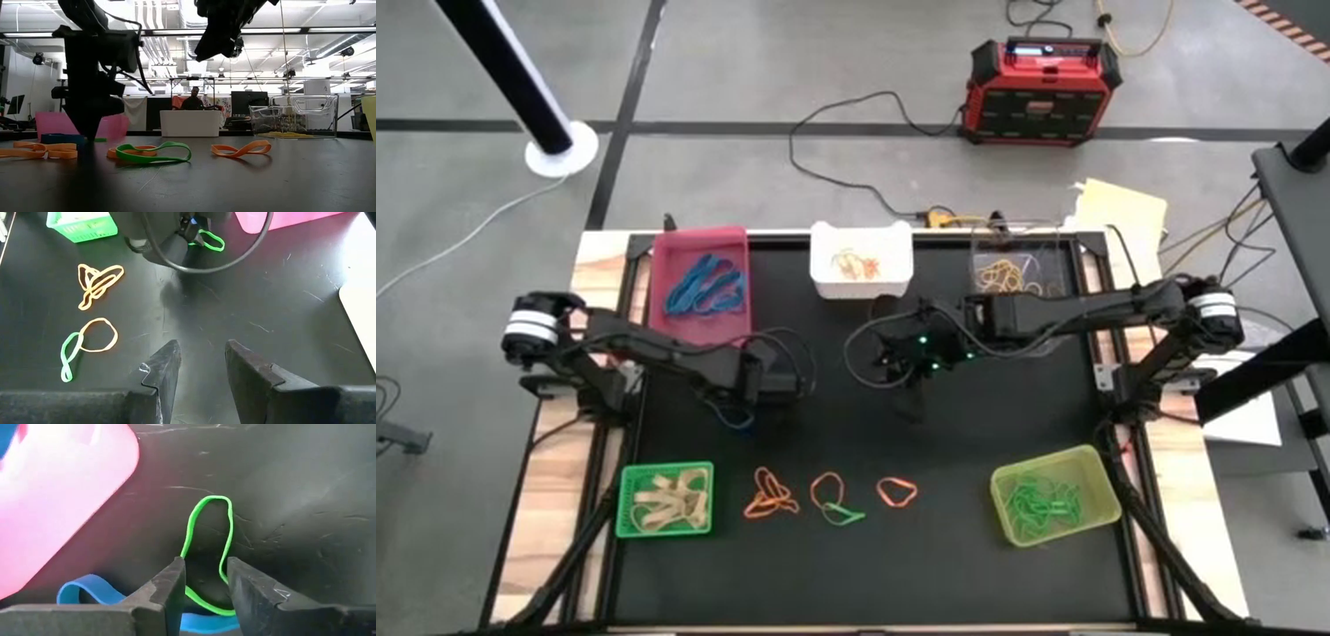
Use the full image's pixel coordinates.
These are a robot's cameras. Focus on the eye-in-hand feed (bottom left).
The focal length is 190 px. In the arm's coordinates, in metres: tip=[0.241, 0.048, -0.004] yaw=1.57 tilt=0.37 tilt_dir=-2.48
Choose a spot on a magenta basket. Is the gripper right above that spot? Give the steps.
Magenta basket: pixel (59, 494)
Spot straight below the gripper: (209, 562)
Error right in the picture ≈ -0.107 m
Error up in the picture ≈ 0.045 m
Picture right, in the arm's axes = (cos(yaw), sin(yaw)) = (cos(1.57), sin(1.57)) = (0.001, 1.000)
Picture up, in the arm's axes = (-sin(yaw), cos(yaw)) = (-1.000, 0.001)
Move = error right × picture right + error up × picture up = -0.107 × (0.001, 1.000) + 0.045 × (-1.000, 0.001) = (-0.045, -0.107) m
New position = tip + move = (0.241, 0.048) + (-0.045, -0.107) = (0.196, -0.059) m
Length of the move = √((-0.045)² + (-0.107)²) = 0.116 m
Lined up (within 0.02 m)? 0.116 ≥ 0.02, so no
